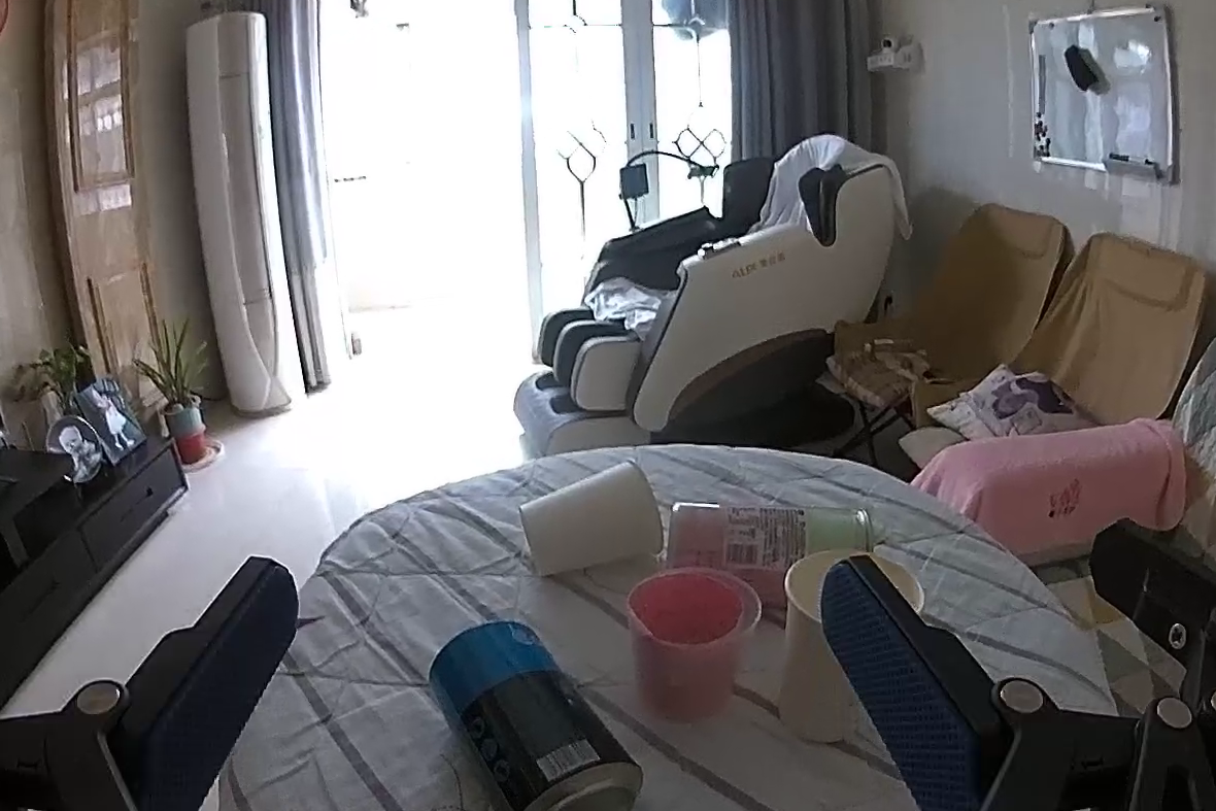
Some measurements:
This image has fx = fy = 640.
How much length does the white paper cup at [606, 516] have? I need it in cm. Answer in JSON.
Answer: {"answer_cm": 9.0}
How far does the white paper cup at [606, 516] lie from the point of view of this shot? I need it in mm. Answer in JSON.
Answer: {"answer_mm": 418}
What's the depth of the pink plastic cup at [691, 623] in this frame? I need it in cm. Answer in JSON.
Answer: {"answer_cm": 33.3}
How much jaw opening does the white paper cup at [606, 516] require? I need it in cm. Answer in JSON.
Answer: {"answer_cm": 5.9}
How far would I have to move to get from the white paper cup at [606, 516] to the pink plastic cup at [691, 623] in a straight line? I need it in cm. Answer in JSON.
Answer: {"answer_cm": 10.5}
